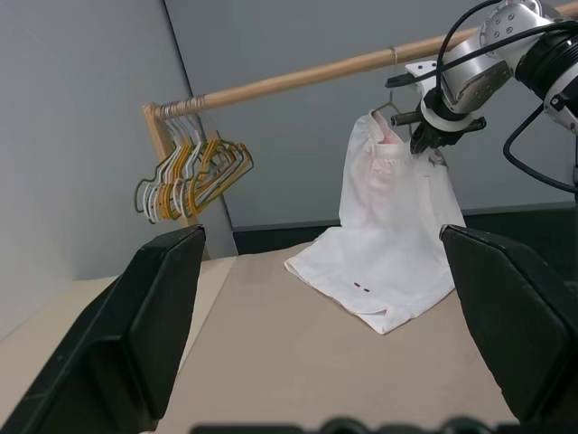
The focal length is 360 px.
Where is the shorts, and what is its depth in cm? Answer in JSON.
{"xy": [387, 236], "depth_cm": 61.6}
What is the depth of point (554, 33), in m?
0.32
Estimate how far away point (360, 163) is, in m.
0.61
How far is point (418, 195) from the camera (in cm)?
56.3
